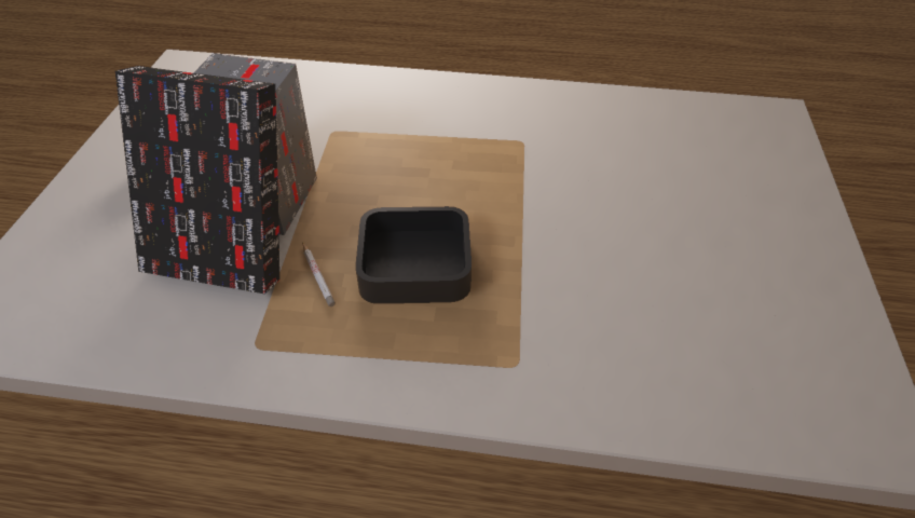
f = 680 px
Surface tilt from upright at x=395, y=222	0°
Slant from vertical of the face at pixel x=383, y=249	90°
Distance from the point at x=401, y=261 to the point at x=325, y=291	4 inches
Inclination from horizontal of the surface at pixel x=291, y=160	90°
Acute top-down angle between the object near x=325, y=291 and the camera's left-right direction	64°
